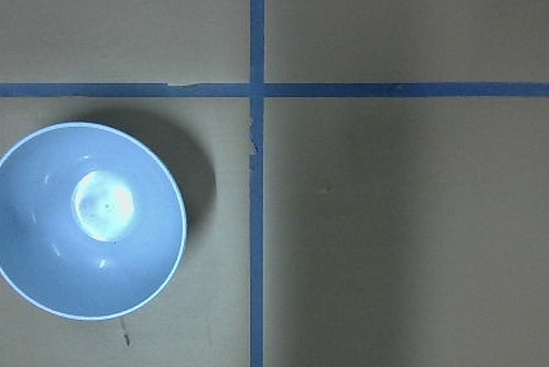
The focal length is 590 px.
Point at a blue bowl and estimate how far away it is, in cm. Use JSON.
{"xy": [87, 228], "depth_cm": 44.8}
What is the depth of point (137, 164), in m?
0.422
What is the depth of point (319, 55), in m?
0.418
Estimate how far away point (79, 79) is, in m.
0.426
